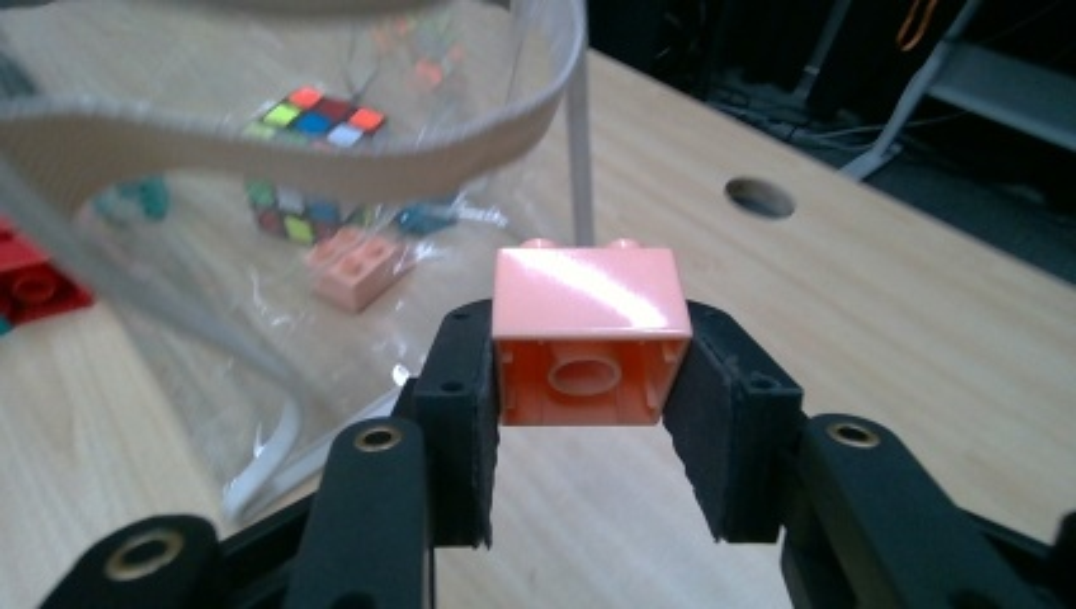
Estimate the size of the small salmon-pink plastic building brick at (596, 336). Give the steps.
Physical span ≈ 3.0 cm
Opposite edges: (493, 336), (691, 336)
Span in the image = 691 - 493 = 198 px
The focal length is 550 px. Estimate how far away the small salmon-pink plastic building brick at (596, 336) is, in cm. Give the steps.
Depth = focal length × physical span / span in the image = 550 × 3.0 / 198 = 8.3 cm
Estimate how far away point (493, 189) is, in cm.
35.8
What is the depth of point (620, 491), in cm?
22.7
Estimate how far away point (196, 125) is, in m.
0.10
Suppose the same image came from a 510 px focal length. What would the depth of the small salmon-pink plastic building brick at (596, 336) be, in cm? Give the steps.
Depth = focal length × physical span / span in the image = 510 × 3.0 / 198 = 7.7 cm
